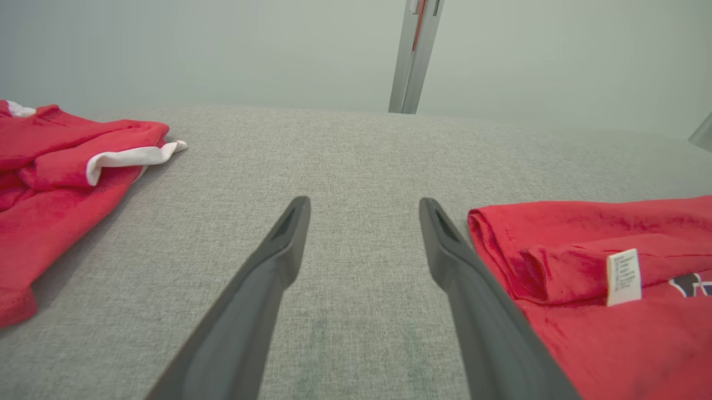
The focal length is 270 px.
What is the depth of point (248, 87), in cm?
63.8
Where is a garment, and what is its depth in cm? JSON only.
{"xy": [583, 267], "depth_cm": 16.3}
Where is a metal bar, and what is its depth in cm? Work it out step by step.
Location: (415, 55)
Endpoints: (398, 53), (429, 58)
Size in the image = sqrt((429 - 398)^2 + (58 - 53)^2) = 31 px
Actual size: about 7.5 cm
Distance = focal length * actual size / size in the image = 270 * 7.5 / 31 = 65.3 cm
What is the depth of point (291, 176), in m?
0.24
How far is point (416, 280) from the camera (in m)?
0.17
